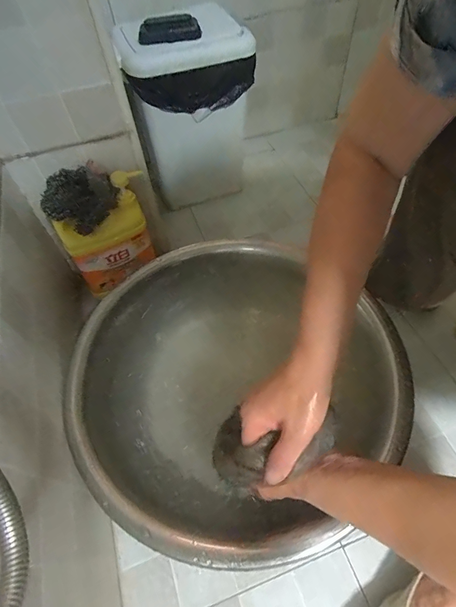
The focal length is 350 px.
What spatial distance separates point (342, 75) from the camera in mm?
1105

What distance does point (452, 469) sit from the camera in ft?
1.724

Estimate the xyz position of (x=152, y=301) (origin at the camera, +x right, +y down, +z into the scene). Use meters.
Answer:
(-0.129, -0.004, 0.593)

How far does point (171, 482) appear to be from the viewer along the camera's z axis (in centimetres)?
46.3

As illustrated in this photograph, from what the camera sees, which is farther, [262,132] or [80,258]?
[262,132]

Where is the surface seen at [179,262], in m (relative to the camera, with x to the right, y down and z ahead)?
(-0.084, -0.071, 0.601)

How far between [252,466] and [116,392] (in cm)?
29.6

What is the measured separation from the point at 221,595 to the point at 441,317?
0.572 meters

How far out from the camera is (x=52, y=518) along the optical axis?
0.348 m

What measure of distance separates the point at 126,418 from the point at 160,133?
0.540 m

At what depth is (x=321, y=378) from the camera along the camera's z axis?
0.992ft

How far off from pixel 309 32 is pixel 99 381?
44.69 inches

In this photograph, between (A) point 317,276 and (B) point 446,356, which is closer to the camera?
(A) point 317,276

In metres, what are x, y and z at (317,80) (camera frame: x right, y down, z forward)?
(0.275, -0.688, 1.075)

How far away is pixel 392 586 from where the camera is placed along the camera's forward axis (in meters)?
0.443

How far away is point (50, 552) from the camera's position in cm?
32.6

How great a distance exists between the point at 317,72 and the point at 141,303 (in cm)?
96.1

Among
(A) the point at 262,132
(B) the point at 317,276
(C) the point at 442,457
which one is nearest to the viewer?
(B) the point at 317,276

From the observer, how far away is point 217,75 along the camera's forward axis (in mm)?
682

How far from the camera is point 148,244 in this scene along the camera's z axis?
2.199 ft

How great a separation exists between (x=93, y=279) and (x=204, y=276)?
208 millimetres

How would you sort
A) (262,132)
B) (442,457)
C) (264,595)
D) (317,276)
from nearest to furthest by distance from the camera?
(317,276), (264,595), (442,457), (262,132)

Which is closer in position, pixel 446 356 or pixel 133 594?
pixel 133 594
